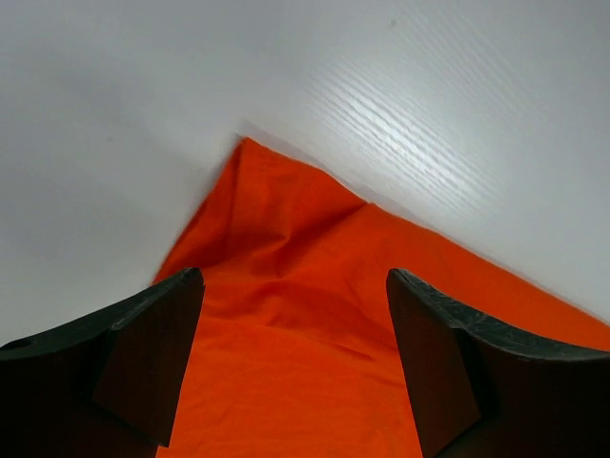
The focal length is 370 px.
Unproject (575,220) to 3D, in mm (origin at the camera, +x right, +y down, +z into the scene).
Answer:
(202, -10, 278)

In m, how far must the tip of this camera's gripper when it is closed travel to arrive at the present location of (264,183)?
0.09

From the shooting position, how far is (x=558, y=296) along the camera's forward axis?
298mm

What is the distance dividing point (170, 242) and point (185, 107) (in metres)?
0.08

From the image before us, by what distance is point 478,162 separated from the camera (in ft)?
0.82

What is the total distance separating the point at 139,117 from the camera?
20.5cm

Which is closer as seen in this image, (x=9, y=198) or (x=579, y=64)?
(x=9, y=198)

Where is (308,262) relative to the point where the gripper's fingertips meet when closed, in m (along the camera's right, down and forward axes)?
(0.006, 0.002, 0.090)

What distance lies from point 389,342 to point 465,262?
0.08m

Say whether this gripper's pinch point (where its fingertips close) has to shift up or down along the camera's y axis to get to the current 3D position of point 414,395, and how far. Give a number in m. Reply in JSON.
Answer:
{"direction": "down", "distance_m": 0.034}

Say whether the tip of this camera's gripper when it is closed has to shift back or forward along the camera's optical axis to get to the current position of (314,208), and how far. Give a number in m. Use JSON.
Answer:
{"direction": "forward", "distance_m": 0.086}

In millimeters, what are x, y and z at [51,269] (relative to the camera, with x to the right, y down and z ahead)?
(-153, 21, 221)

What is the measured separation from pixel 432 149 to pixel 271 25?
0.403 feet

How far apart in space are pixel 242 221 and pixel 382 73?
122 mm

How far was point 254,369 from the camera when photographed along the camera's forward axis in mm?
262

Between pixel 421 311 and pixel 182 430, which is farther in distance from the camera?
pixel 182 430

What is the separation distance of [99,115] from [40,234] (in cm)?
7.8

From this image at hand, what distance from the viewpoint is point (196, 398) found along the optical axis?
26.0cm

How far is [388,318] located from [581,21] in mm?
227

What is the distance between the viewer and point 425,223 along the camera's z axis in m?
0.26

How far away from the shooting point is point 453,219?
0.26m

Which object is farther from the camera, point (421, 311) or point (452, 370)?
point (421, 311)

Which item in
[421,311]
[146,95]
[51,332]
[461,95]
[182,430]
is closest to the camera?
[51,332]

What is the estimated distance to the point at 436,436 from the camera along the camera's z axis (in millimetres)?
96

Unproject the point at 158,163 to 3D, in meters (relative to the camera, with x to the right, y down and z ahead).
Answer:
(-0.086, -0.041, 0.214)

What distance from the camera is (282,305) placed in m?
0.25

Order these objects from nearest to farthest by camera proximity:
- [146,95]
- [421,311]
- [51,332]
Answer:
[51,332]
[421,311]
[146,95]
